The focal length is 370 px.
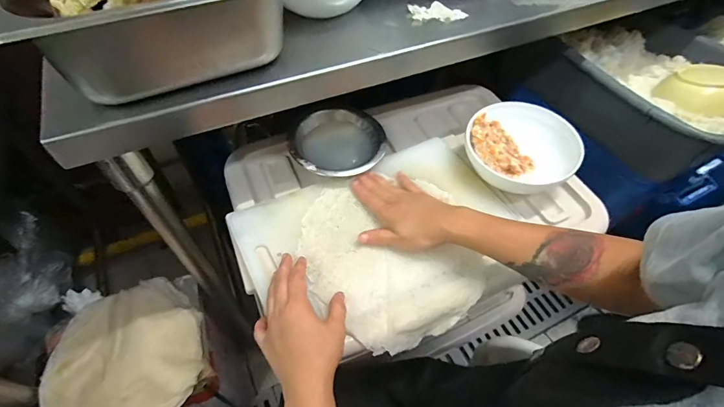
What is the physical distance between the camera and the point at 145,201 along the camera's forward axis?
0.477 metres

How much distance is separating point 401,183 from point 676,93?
608 mm

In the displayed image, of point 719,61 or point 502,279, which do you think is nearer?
point 502,279

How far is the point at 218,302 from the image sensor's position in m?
0.885

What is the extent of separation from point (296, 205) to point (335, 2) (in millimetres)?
275

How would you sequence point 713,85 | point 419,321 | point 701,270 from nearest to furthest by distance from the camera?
point 701,270 → point 419,321 → point 713,85

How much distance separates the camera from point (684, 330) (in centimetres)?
19.2

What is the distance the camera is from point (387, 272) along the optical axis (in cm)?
47.3

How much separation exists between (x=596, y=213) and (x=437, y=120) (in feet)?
0.993

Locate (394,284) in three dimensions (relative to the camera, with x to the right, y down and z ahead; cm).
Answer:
(4.1, 10.3, 46.3)

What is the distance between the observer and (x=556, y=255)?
0.396 m

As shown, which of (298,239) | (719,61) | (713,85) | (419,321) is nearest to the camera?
(419,321)

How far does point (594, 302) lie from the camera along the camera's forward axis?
39.5 centimetres

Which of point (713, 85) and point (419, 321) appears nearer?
point (419, 321)

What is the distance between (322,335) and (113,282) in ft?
3.549

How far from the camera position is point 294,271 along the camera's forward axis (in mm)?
438

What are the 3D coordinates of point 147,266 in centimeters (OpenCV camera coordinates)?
(-72.4, 21.3, 123.8)

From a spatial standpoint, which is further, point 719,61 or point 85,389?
point 719,61

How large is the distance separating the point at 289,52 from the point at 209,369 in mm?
564

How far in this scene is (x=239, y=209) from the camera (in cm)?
53.6

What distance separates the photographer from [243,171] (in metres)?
0.579

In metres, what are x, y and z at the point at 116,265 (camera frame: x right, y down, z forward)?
(-0.780, 0.197, 1.169)

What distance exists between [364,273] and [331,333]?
11.1cm
